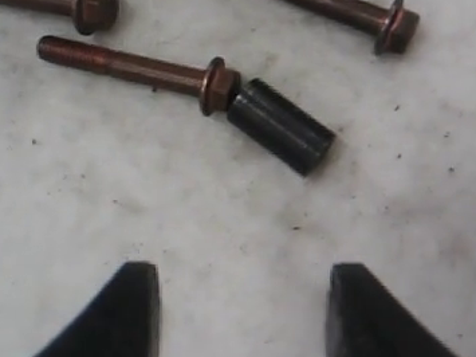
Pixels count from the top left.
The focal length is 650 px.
What is the depth value of the lone sleeve at <280, 125>? Roughly is fine.
Roughly 9 inches.
